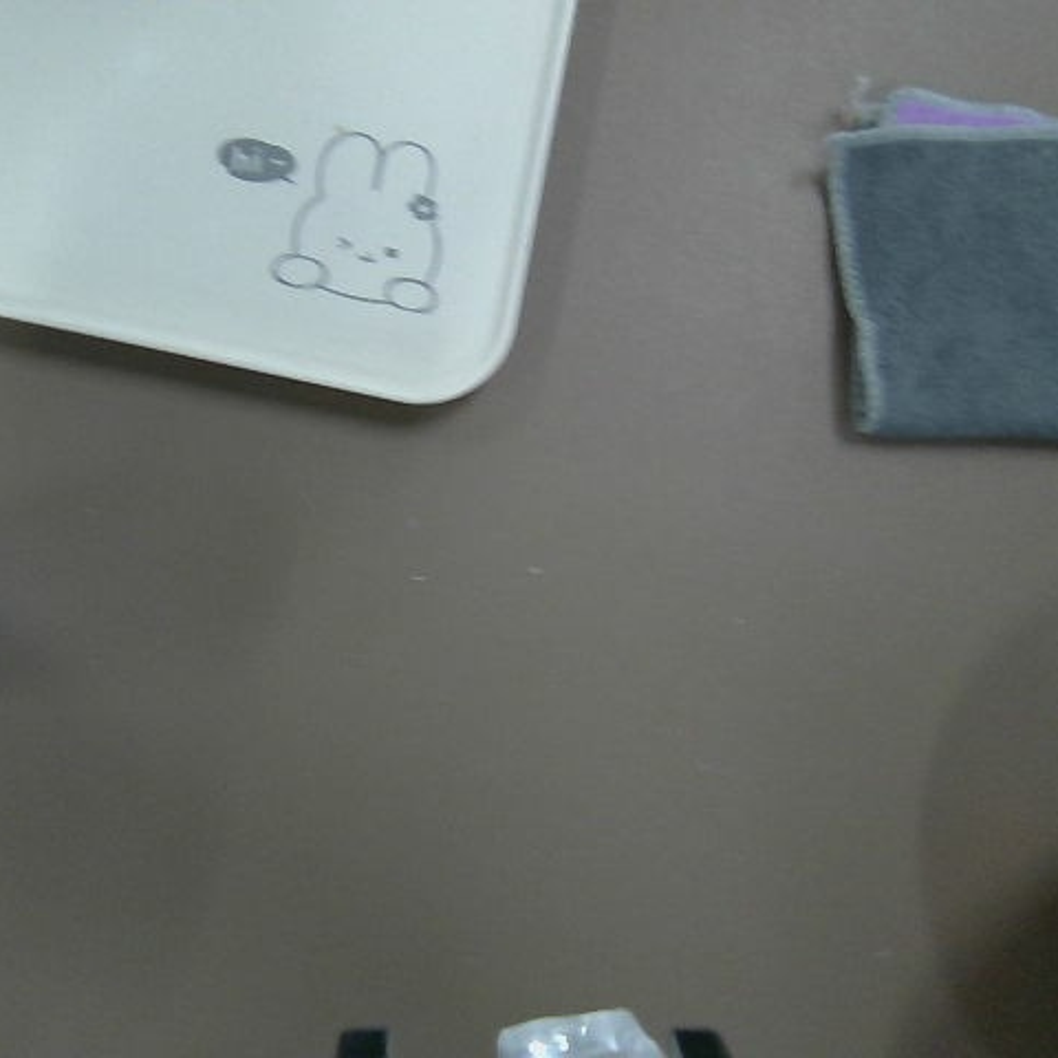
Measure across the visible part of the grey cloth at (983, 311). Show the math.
Actual size ~ 12.8 cm
Edges: (983, 104), (983, 439)
Size in pixels = 439 - 104 = 335 px
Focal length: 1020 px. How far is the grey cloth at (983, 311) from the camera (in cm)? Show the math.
Depth = focal length * actual size / size in pixels = 1020 * 12.8 / 335 = 39.0 cm
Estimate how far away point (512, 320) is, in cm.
36.6
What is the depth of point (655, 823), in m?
0.353
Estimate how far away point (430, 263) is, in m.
0.372
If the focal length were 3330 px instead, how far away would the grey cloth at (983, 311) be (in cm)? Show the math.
Depth = focal length * actual size / size in pixels = 3330 * 12.8 / 335 = 127.2 cm
